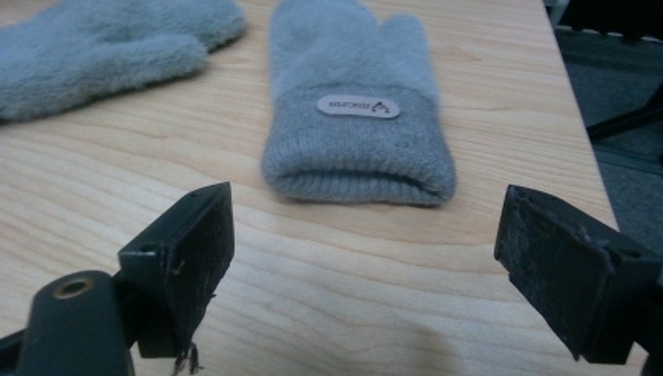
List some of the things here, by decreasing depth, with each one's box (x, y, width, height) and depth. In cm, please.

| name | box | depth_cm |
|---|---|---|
| gray knitted mitten | [0, 0, 245, 121] | 19.3 |
| gray knitted mitten | [263, 0, 192, 205] | 16.0 |

